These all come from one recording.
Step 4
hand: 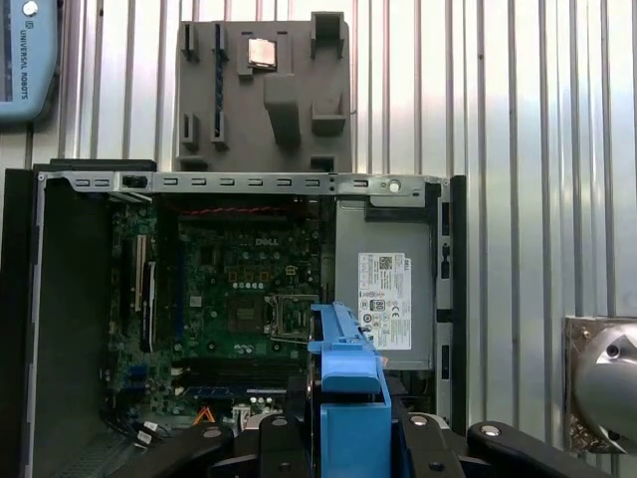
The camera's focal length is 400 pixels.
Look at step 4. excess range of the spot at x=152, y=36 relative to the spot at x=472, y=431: 37.9 cm
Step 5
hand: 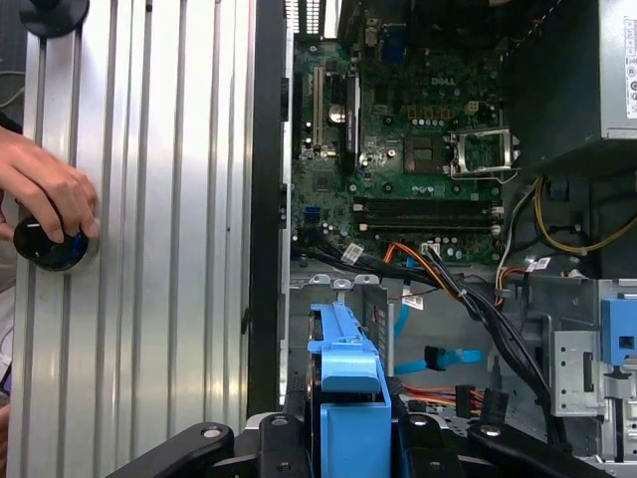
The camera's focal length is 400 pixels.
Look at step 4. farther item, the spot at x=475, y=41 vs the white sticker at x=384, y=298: the spot at x=475, y=41
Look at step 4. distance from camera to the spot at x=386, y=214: 32.0 cm
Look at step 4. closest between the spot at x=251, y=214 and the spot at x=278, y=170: the spot at x=251, y=214
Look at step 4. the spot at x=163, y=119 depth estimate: 48.6 cm
